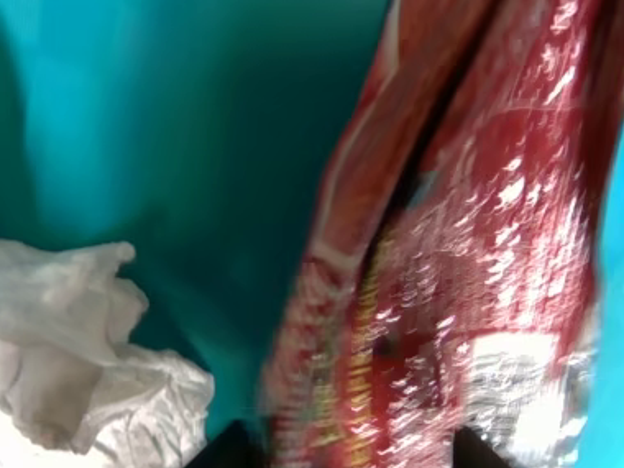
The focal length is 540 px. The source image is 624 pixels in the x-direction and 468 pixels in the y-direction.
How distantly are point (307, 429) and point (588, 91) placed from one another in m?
0.07

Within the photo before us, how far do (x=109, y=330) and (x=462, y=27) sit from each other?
7.6cm

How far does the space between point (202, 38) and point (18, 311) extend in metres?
0.05

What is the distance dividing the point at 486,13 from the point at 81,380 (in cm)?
8.7

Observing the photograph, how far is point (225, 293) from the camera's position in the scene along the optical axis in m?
0.11

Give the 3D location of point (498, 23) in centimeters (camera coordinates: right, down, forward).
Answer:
(2.6, -2.9, 7.3)

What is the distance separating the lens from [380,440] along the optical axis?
93 millimetres

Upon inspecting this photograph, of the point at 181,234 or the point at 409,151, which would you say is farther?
the point at 181,234

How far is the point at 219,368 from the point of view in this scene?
114 mm

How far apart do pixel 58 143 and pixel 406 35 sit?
66mm

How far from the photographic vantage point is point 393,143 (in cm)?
7.9

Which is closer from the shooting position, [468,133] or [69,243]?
[468,133]

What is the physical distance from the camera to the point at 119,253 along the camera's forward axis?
0.10m

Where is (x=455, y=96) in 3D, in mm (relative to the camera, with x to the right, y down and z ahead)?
(21, -20, 76)

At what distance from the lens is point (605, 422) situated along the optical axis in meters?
0.11

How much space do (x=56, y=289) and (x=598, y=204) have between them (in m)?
0.09

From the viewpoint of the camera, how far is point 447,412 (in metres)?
0.09

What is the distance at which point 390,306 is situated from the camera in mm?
86

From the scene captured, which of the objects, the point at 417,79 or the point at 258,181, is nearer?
the point at 417,79

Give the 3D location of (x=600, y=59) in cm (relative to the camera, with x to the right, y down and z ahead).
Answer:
(4.3, -2.6, 7.7)

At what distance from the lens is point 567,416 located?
10.0 cm
